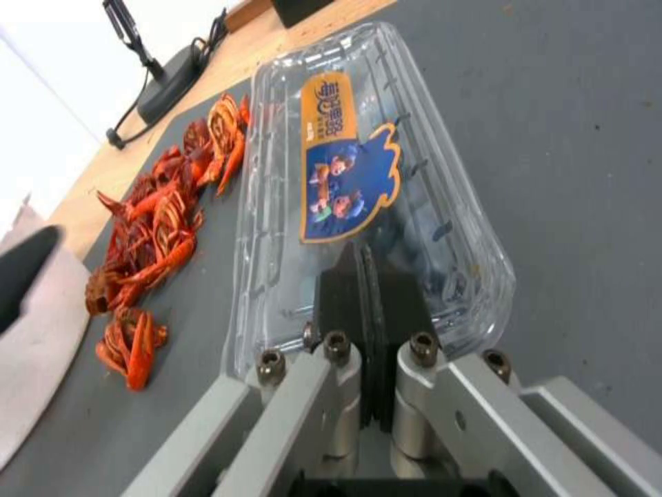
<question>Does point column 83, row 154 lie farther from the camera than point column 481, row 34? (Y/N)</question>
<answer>Y</answer>
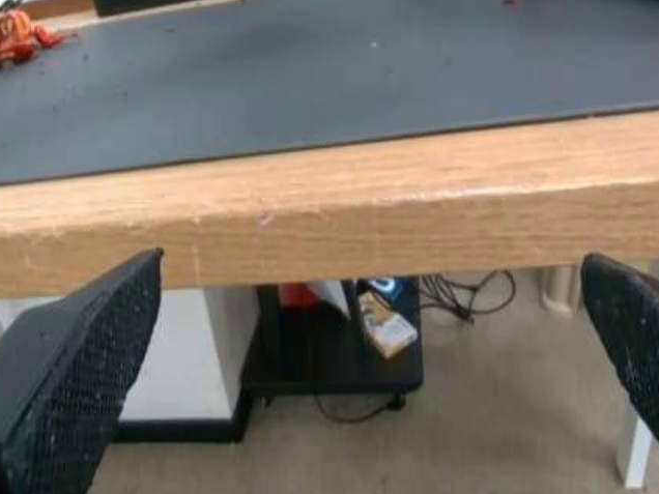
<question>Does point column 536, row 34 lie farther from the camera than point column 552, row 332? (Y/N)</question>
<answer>N</answer>
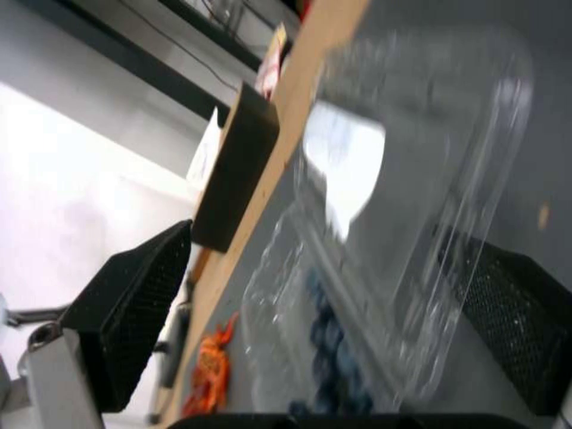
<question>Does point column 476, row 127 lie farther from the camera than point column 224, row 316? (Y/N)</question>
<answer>N</answer>
